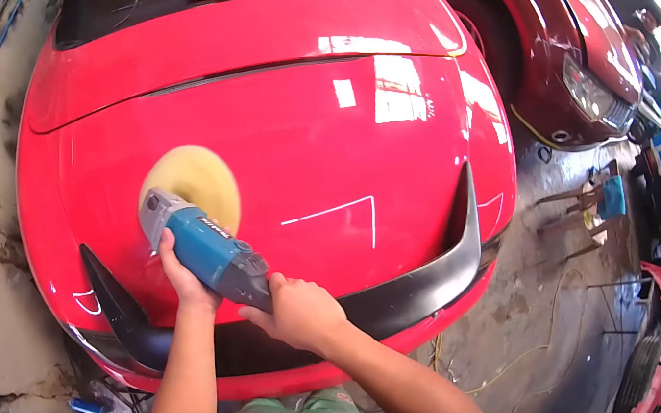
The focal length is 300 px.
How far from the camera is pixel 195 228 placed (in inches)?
16.25

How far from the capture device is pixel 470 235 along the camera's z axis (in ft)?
2.15

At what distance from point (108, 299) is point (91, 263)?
0.10 meters

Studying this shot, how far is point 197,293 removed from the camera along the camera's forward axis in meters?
0.40

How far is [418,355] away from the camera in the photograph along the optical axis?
1331mm

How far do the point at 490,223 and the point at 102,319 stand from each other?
1196 millimetres

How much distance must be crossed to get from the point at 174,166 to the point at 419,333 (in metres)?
0.80

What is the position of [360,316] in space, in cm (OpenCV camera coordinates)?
(6.1, 21.0, 55.4)

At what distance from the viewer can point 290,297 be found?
374mm

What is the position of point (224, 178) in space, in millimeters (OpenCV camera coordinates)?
(-189, -52, 519)

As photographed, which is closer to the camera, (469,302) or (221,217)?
(221,217)

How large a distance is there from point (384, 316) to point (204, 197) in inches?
16.21

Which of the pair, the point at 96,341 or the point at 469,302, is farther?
the point at 469,302

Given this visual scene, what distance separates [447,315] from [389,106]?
113.4cm

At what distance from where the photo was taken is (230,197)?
52.3cm

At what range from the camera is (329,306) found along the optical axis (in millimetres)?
386

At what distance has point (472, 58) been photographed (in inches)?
32.61

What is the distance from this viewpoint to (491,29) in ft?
3.70

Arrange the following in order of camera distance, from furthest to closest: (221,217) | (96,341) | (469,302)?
(469,302) > (96,341) > (221,217)

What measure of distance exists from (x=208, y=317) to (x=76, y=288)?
0.56 m

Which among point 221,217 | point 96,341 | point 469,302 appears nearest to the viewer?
point 221,217

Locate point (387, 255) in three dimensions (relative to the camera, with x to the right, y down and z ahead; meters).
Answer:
(0.145, 0.119, 0.742)
